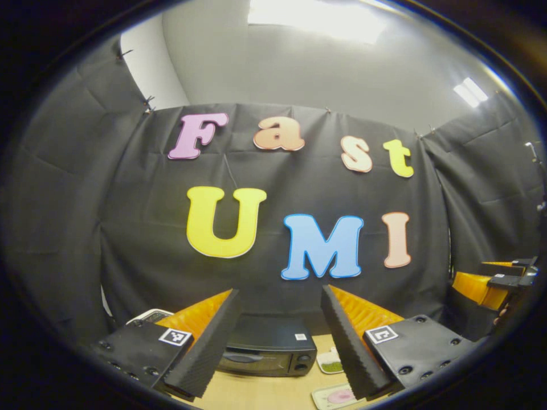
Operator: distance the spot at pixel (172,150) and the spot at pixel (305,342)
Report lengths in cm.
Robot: about 108.0 cm
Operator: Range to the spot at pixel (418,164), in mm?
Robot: about 837 mm
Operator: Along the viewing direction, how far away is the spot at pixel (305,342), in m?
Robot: about 0.386 m
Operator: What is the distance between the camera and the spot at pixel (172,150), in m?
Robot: about 0.802 m
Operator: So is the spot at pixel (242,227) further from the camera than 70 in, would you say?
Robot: no
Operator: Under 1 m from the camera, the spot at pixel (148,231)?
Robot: yes
